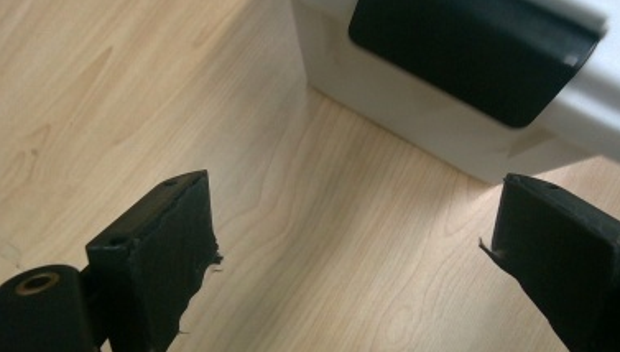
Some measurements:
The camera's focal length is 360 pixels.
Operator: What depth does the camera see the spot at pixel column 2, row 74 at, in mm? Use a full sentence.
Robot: Along the camera's viewing axis, the spot at pixel column 2, row 74 is 274 millimetres out.
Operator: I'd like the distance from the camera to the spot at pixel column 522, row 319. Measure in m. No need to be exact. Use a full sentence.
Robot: From where the picture was taken, the spot at pixel column 522, row 319 is about 0.22 metres away.
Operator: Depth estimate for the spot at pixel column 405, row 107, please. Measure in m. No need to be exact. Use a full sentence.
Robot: The z-distance from the camera to the spot at pixel column 405, row 107 is 0.20 metres.
